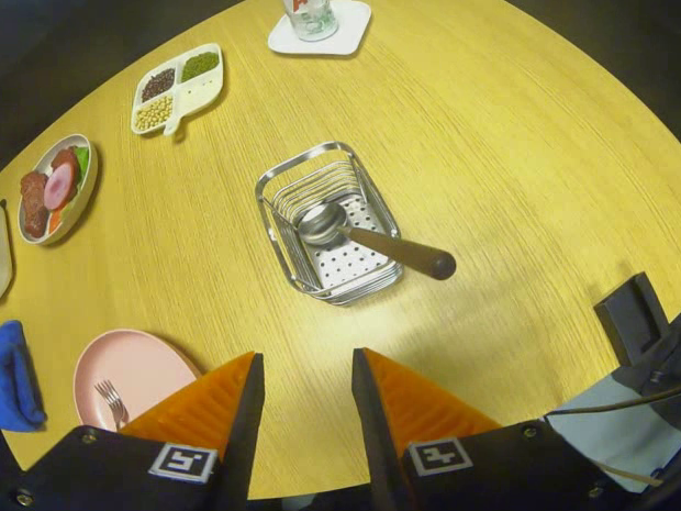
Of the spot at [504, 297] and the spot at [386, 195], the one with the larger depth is the spot at [386, 195].
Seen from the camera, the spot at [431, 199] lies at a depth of 31.3 centimetres.
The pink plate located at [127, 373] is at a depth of 31.3 centimetres.
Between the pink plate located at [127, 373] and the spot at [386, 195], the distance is 33.5 centimetres.
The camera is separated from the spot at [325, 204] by 29.1 centimetres.
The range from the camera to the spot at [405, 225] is 31.1 centimetres.
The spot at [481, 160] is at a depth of 31.3 centimetres.
